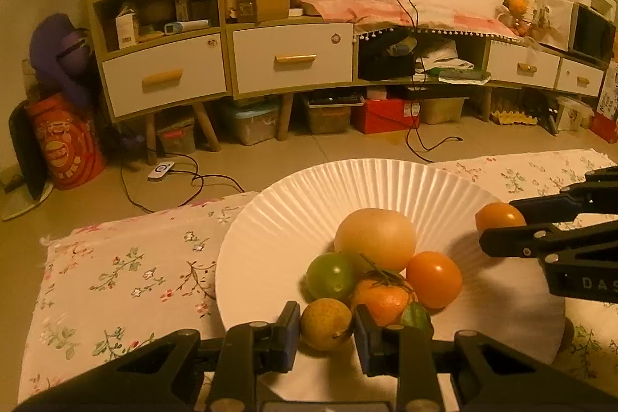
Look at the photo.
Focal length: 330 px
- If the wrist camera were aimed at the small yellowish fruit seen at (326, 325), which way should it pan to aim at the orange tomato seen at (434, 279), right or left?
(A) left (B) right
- (B) right
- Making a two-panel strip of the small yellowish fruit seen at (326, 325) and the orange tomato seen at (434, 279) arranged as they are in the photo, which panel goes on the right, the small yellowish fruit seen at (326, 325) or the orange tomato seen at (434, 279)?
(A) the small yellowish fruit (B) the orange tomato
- (B) the orange tomato
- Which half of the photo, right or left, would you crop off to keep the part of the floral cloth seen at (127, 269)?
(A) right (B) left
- (A) right
